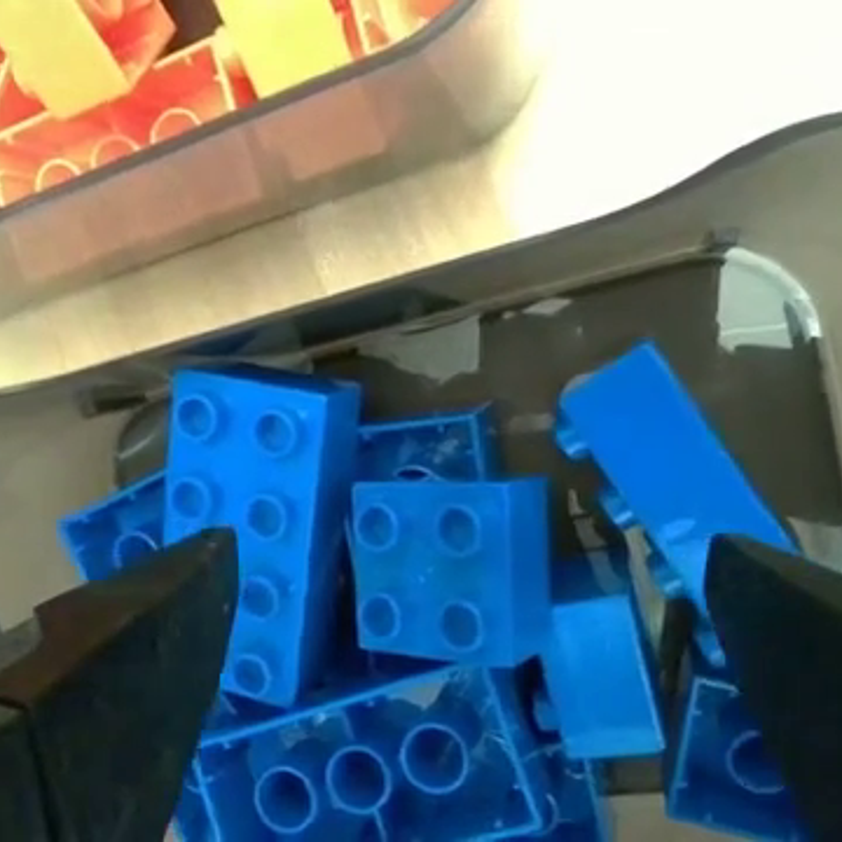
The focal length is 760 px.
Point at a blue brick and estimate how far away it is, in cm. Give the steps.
Pixel: (632, 424)
Endpoints: (644, 526), (735, 464)
Size in pixels = sqrt((735 - 644)**2 + (526 - 464)**2) = 110 px
Physical size ~ 1.9 cm
Distance = focal length * physical size / size in pixels = 760 * 1.9 / 110 = 13.1 cm
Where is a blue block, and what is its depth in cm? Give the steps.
Pixel: (263, 424)
Endpoints: (246, 696), (267, 371)
Size in pixels = sqrt((267 - 246)**2 + (696 - 371)**2) = 326 px
Physical size ~ 6.3 cm
Distance = focal length * physical size / size in pixels = 760 * 6.3 / 326 = 14.7 cm
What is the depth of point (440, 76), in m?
0.102
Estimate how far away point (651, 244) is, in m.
0.148
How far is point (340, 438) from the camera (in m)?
0.146
